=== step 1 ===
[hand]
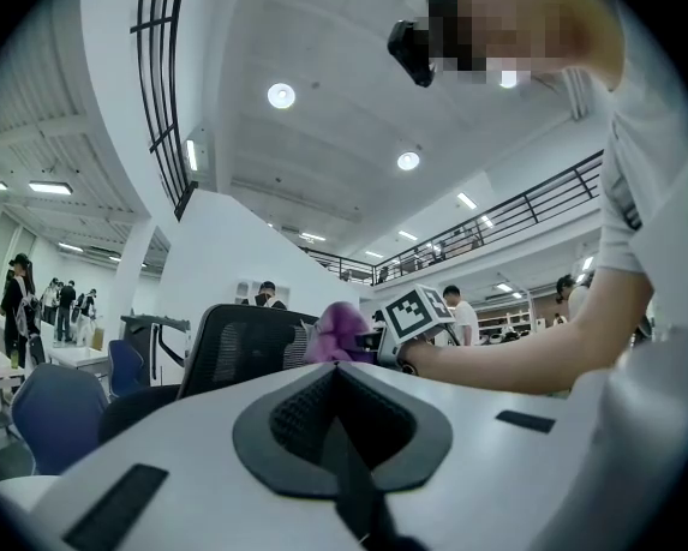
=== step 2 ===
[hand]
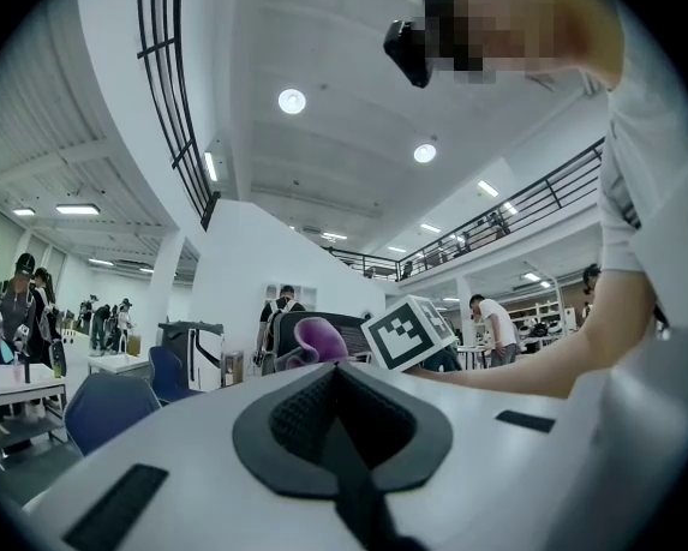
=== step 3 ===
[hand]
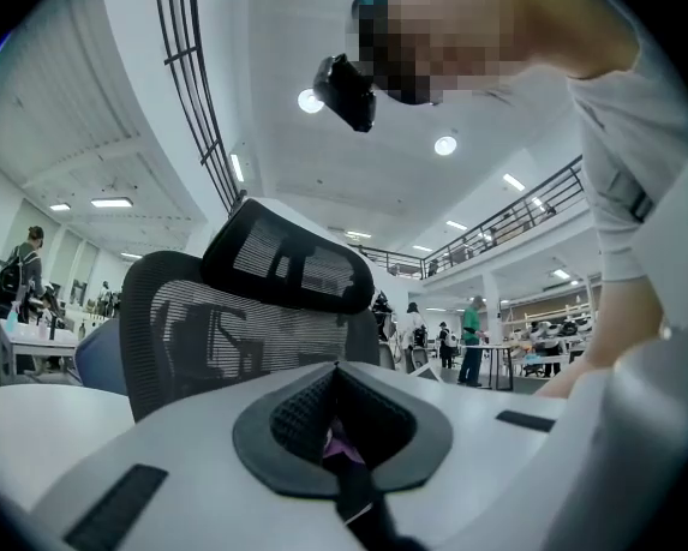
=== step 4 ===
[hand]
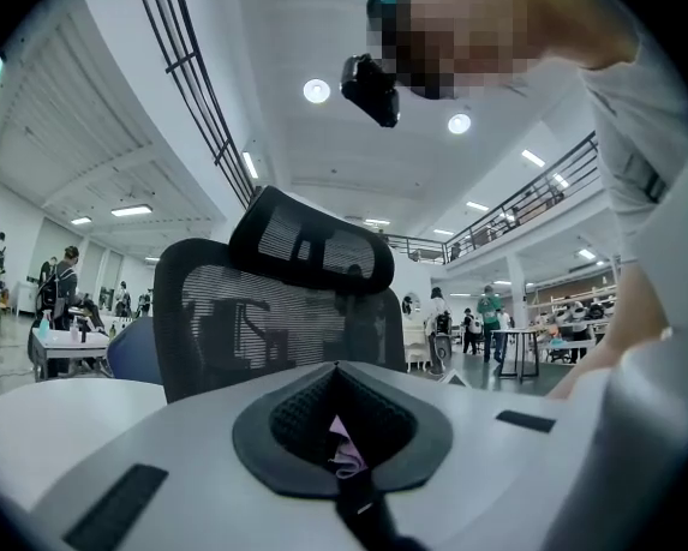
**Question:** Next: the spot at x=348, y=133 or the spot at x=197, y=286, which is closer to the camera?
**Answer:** For the spot at x=348, y=133 versus the spot at x=197, y=286, closer to the camera is the spot at x=197, y=286.

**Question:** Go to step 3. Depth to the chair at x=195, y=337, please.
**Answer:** As far as I can tell, the chair at x=195, y=337 is 0.18 m from the camera.

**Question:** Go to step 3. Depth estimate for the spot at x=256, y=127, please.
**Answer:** In camera coordinates, the spot at x=256, y=127 has a depth of 2.88 m.

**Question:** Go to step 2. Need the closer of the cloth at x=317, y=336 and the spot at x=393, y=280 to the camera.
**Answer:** In the depth comparison of the cloth at x=317, y=336 and the spot at x=393, y=280, the closer one is the cloth at x=317, y=336.

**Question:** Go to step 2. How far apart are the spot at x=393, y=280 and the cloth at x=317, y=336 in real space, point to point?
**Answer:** The distance from the spot at x=393, y=280 to the cloth at x=317, y=336 is 6.17 m.

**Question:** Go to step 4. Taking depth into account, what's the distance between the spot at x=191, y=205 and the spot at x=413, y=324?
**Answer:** The spot at x=413, y=324 lies at a distance from the spot at x=191, y=205 of about 4.20 m.

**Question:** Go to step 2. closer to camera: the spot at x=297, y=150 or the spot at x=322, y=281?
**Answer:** Out of the spot at x=297, y=150 and the spot at x=322, y=281, closest to the camera is the spot at x=322, y=281.

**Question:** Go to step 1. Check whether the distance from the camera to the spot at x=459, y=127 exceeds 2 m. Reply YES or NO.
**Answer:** YES

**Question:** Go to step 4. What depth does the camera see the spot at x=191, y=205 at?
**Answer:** From the lens, the spot at x=191, y=205 is about 2.20 m away.

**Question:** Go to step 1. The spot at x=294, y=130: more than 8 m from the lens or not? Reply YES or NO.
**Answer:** NO

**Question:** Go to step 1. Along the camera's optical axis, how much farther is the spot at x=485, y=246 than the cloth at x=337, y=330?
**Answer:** Along the optical axis, the spot at x=485, y=246 is offset behind the cloth at x=337, y=330 by 2.65 m.

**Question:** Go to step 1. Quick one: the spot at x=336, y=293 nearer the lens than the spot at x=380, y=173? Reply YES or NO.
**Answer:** YES

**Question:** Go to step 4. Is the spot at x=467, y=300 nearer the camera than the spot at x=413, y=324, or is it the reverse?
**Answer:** The nearer to the camera, of the spot at x=467, y=300 and the spot at x=413, y=324, is the spot at x=413, y=324.

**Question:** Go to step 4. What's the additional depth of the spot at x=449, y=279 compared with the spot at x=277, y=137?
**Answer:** How much farther the spot at x=449, y=279 is than the spot at x=277, y=137 from the camera: 1.36 m.

